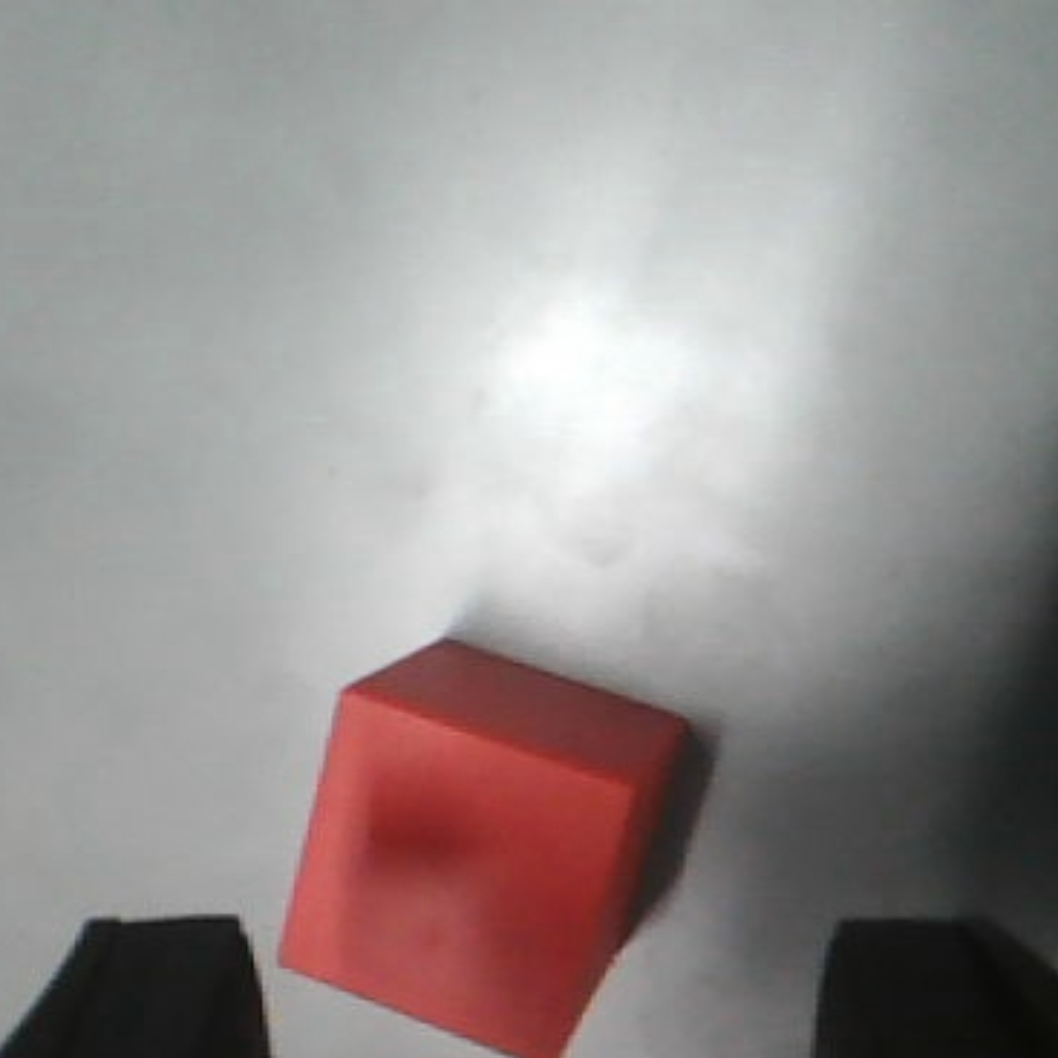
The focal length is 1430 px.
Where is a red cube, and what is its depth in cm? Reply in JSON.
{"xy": [491, 794], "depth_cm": 15.8}
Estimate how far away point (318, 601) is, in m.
0.192
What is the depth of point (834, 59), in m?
0.161
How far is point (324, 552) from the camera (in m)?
0.190
